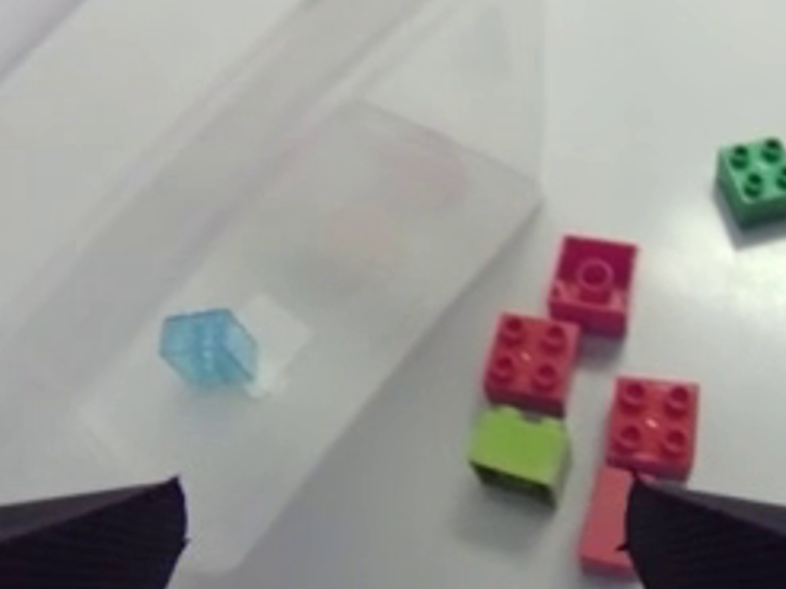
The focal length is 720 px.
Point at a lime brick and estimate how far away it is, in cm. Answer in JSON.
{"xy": [523, 456], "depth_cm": 23.8}
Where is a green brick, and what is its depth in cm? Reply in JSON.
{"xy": [762, 183], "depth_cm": 27.4}
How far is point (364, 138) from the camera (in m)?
0.20
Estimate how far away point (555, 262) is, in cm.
30.6
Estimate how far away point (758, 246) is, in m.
0.28
